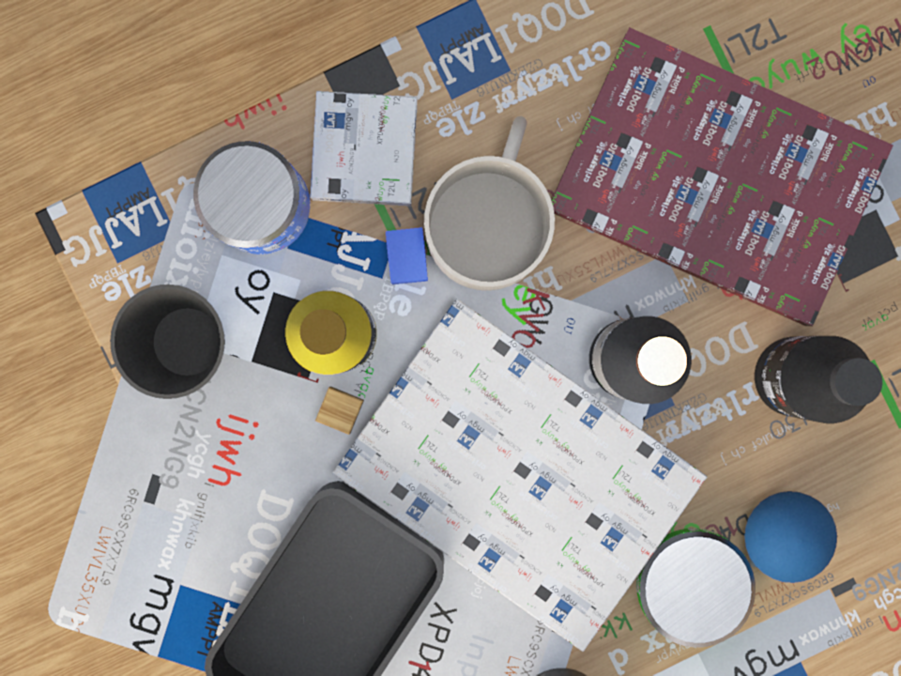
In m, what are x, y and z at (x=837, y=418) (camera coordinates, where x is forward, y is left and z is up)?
(1.306, -0.260, -0.054)

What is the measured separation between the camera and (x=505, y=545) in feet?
4.586

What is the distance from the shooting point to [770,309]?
1446 millimetres

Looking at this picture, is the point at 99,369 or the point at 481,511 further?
the point at 99,369

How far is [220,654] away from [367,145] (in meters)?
0.389

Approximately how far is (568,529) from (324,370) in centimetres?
21.9

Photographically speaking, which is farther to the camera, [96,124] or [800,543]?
[96,124]

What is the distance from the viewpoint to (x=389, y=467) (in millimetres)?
1398

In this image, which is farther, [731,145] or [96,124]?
[96,124]

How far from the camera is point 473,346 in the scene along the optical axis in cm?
139.8

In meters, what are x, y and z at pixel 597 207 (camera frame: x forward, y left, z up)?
(1.427, -0.108, 0.095)

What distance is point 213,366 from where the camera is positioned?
4.524 feet

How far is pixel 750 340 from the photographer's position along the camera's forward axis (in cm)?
145.6

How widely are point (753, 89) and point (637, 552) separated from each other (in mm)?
349

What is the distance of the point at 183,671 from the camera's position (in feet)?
6.919

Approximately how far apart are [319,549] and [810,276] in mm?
416

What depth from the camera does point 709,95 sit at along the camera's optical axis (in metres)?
1.428
